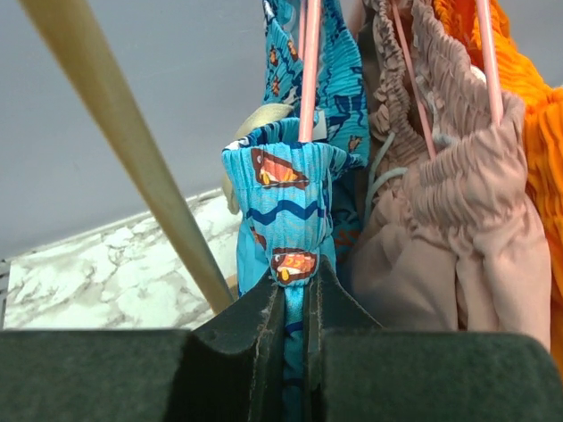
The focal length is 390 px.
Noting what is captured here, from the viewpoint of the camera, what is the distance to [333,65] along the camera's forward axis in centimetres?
21.6

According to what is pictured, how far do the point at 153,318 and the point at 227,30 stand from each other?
0.398 metres

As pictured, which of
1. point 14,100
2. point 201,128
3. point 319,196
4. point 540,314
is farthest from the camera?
point 201,128

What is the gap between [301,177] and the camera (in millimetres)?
112

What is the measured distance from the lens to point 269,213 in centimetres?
11.5

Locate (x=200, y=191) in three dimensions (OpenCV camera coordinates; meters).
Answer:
(-0.138, -0.034, 0.687)

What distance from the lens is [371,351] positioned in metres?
0.032

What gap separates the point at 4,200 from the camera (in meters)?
0.589

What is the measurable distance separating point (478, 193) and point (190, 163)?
0.523 meters

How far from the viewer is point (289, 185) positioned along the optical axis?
113 mm

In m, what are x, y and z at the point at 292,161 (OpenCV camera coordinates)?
(0.003, -0.014, 0.112)

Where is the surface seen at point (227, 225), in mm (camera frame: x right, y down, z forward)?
(-85, 23, 642)

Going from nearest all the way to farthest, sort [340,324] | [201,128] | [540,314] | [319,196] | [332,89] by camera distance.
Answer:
[340,324]
[319,196]
[540,314]
[332,89]
[201,128]

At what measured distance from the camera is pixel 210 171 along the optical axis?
2.170 ft

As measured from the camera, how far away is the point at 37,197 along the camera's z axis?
0.601 m

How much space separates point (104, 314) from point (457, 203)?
0.535m

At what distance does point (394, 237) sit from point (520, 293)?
7.2 cm

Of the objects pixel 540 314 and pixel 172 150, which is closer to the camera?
pixel 540 314

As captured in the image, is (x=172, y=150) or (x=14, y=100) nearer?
(x=14, y=100)

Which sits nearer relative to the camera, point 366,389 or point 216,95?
point 366,389

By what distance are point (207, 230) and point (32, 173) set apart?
0.250 meters

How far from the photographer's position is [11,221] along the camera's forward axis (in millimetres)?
618

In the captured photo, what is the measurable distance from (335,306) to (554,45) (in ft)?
2.720
